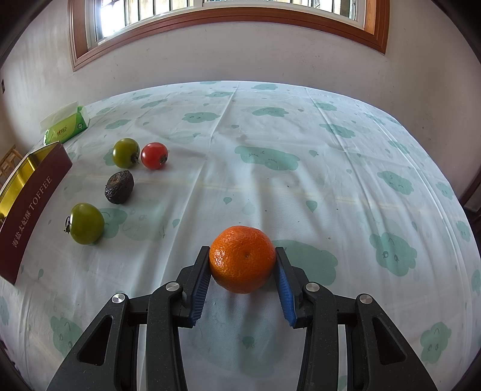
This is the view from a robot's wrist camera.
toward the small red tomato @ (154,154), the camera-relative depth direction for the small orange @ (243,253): farther
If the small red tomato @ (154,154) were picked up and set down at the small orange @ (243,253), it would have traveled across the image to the right.
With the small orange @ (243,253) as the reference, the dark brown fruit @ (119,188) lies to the left in the picture.
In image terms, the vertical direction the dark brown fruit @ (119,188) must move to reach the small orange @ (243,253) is down.
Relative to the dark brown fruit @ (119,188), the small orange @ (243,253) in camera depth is closer.
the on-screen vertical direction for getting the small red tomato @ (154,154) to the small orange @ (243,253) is down
